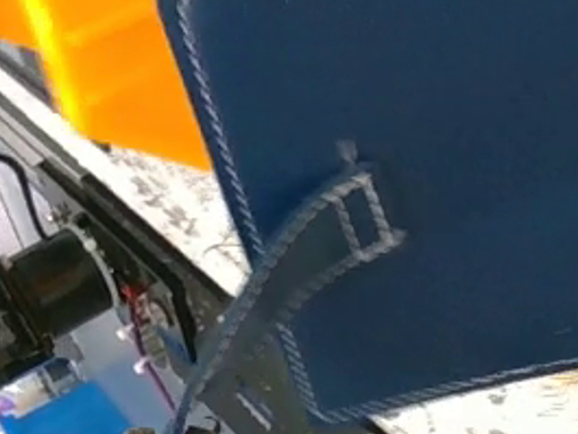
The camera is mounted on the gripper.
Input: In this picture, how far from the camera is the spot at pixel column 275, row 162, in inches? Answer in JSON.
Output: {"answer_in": 5.9}
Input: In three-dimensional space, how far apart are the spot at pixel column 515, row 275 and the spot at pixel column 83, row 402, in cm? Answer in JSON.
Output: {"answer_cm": 79.7}
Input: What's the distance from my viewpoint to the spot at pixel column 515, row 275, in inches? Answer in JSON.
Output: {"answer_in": 6.4}
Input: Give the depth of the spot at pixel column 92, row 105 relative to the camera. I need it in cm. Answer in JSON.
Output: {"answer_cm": 20.3}
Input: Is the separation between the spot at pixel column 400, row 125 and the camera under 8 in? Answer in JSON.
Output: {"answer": true}
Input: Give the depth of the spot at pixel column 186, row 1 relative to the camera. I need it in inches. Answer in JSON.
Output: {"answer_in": 5.4}
